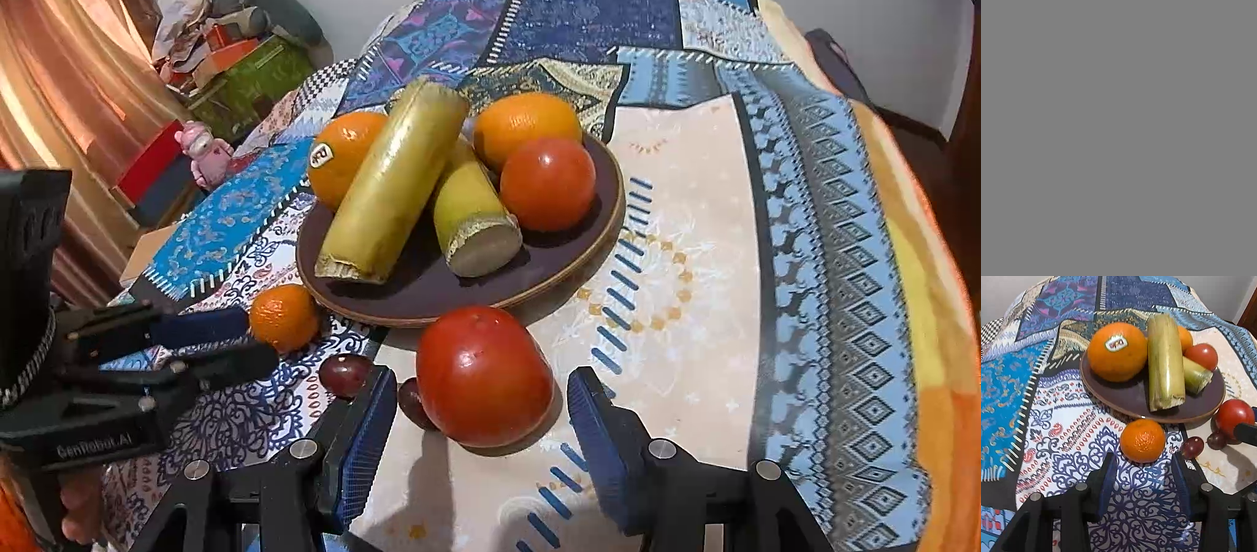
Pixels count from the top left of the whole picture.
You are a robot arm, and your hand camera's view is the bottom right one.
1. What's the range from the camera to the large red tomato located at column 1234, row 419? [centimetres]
12.8 cm
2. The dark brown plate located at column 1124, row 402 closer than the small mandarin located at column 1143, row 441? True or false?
False
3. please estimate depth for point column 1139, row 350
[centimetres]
15.2 cm
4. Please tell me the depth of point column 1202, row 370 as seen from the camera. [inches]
6.3 in
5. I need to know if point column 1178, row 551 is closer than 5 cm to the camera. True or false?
False
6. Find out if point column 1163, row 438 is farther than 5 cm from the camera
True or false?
True
